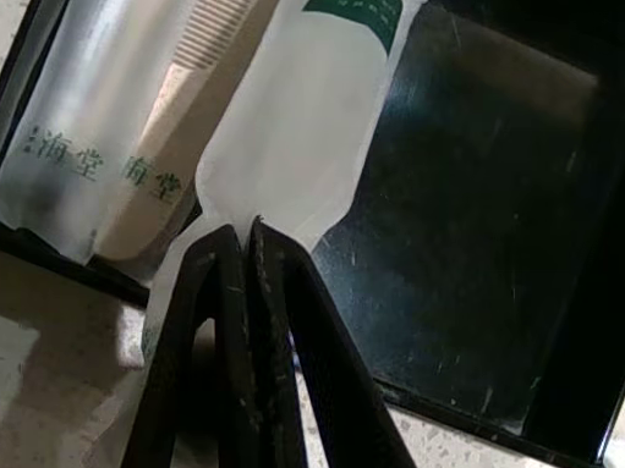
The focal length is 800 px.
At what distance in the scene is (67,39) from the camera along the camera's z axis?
0.787ft

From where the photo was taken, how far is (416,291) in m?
0.275

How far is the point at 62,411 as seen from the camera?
0.246 metres

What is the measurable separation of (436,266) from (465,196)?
0.026 m

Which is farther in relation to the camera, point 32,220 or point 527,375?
point 527,375

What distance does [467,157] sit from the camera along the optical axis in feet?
0.932

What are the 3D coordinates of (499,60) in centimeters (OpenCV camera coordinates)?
(6.2, -5.9, 29.1)

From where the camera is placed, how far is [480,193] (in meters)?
0.283

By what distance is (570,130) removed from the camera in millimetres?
293

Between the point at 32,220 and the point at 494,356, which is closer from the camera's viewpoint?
the point at 32,220

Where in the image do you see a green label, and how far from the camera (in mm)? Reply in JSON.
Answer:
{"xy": [354, 3], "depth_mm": 194}

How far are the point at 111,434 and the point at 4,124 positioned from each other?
0.339 feet

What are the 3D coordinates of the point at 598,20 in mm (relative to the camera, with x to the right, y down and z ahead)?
(96, -73, 299)

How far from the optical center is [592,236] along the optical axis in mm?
289

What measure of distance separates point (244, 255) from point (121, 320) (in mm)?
141

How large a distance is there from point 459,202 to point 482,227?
0.039 ft

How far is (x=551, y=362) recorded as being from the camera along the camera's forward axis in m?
0.281
